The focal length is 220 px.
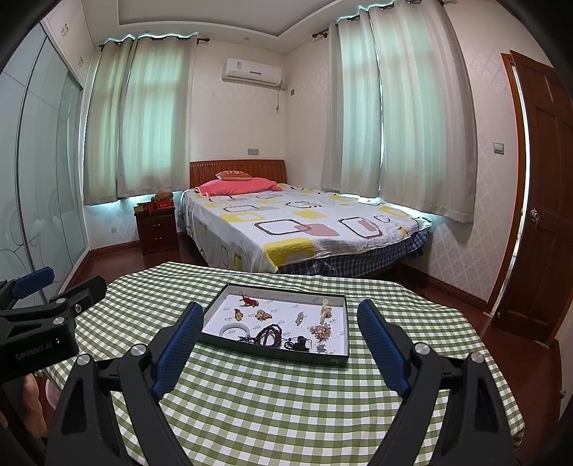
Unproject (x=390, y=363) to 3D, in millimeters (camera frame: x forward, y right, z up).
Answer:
(77, 48, -51)

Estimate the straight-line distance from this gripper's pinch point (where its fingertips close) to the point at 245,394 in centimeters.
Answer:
29.9

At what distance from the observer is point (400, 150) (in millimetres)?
1517

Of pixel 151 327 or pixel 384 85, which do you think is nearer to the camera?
pixel 151 327

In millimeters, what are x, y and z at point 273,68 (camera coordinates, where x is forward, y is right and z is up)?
(2398, -72, 2566)

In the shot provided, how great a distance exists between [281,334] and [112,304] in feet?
1.717

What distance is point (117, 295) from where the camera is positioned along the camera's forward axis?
56.7 cm

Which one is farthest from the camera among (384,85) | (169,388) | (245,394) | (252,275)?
(384,85)

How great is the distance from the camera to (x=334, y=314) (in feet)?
1.752

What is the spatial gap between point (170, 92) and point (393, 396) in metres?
3.086

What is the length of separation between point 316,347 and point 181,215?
248.4 centimetres

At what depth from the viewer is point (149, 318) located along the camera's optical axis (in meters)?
0.489

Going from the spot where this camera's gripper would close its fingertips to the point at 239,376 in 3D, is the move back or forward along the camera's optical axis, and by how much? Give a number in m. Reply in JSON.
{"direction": "forward", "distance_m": 0.229}

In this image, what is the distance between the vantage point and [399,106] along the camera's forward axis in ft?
4.545

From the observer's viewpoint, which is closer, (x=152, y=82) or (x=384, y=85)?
(x=384, y=85)

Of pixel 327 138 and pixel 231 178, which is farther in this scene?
pixel 231 178

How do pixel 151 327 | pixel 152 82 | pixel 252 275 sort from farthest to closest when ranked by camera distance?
pixel 152 82 > pixel 252 275 > pixel 151 327

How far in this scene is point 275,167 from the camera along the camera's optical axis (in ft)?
10.115

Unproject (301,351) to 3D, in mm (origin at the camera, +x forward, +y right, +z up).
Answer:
(380, 43, -199)

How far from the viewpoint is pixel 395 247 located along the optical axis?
49.61 inches

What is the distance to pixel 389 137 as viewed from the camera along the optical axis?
5.161 ft

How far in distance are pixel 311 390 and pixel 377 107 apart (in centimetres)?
217.8

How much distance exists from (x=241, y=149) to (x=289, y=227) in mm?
2213

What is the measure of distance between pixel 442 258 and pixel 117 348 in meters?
2.034

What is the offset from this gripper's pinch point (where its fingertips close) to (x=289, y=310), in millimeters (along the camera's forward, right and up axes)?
(426, 26, -129)

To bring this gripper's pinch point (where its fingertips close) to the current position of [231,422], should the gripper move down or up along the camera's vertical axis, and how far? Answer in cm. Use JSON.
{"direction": "down", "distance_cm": 24.4}

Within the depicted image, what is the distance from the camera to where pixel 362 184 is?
192.9cm
